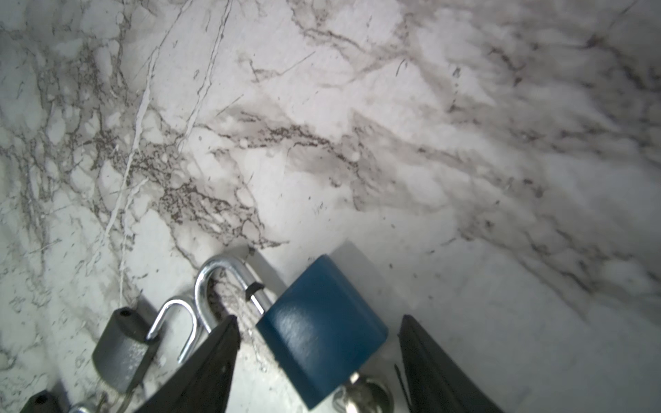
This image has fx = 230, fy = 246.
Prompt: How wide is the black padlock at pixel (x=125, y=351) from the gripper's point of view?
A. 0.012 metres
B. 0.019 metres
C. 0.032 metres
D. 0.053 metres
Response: C.

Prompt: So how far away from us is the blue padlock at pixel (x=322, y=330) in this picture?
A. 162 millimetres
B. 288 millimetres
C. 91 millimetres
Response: C.

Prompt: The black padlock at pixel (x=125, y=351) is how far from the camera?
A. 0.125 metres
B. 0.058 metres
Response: A.

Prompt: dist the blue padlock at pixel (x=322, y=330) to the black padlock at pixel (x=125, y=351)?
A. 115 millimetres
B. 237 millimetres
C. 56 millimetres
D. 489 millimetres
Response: A.

